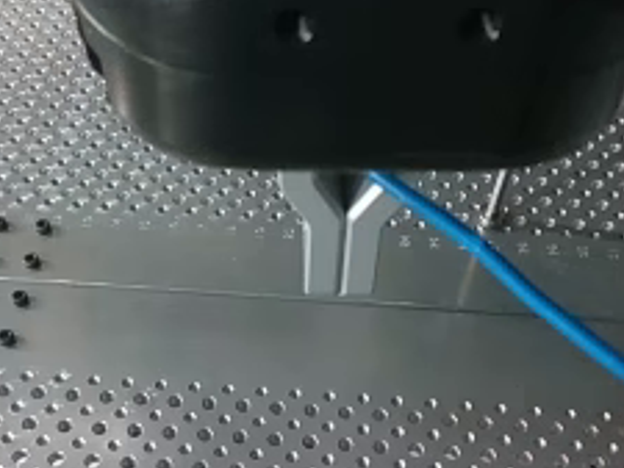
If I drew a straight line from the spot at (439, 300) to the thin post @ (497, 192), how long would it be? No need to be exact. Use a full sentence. A string stretched from the spot at (439, 300) to the thin post @ (497, 192) would measure 0.09 m.
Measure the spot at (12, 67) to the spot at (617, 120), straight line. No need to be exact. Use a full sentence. The segment joining the spot at (12, 67) and the spot at (617, 120) has a length of 0.48 m.
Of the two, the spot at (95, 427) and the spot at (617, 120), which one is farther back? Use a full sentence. Depth comparison of the spot at (95, 427) and the spot at (617, 120): the farther is the spot at (617, 120).
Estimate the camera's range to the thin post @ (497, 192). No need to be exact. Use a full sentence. The thin post @ (497, 192) has a depth from the camera of 0.57 m.
